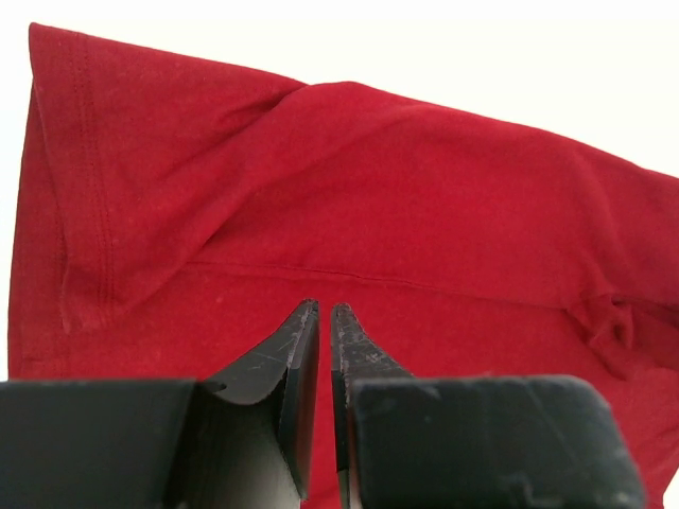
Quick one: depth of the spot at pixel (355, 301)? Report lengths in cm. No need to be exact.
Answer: About 30 centimeters.
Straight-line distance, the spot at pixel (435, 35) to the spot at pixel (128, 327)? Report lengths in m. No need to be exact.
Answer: About 0.27 meters.
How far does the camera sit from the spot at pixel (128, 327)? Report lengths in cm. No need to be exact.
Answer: About 27 centimeters.
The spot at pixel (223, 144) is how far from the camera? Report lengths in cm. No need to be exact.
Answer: About 24 centimeters.
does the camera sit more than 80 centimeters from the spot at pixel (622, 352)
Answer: No.
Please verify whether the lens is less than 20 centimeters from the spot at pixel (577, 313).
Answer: No.
